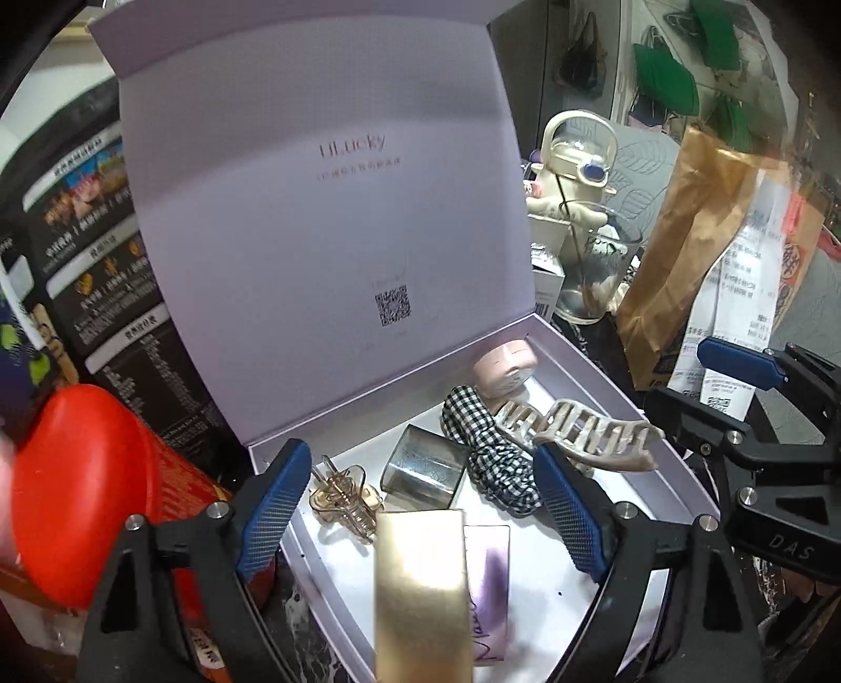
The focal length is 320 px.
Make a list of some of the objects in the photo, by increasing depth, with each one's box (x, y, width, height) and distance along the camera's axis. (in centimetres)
gold rectangular box: [375, 510, 98, 173], 10.5 cm
lavender gift box: [91, 0, 624, 683], 13.8 cm
purple small box: [464, 525, 46, 140], 17.0 cm
checkered scrunchie: [442, 386, 100, 130], 18.3 cm
pink round container: [473, 339, 65, 59], 21.5 cm
clear glass cup: [556, 201, 86, 124], 27.4 cm

